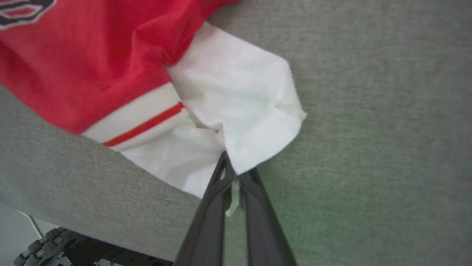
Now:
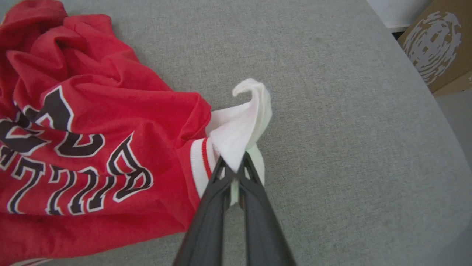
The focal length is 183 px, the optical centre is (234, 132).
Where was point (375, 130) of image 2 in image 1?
out of view
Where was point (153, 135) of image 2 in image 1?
moved
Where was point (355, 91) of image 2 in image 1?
out of view
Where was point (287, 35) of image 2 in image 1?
out of view
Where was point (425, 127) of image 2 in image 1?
out of view
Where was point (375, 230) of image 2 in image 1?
out of view
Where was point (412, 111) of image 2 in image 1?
out of view
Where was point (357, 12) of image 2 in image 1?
out of view
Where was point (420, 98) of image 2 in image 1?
out of view
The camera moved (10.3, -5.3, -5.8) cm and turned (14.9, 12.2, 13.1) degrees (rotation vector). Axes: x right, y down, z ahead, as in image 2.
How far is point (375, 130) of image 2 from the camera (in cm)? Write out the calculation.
Match in image 1: out of view, so can't triangulate
Estimated depth ≈ 18.6 cm
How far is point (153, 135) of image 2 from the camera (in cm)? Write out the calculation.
Match in image 1: it moved, so can't triangulate
Estimated depth ≈ 13.6 cm
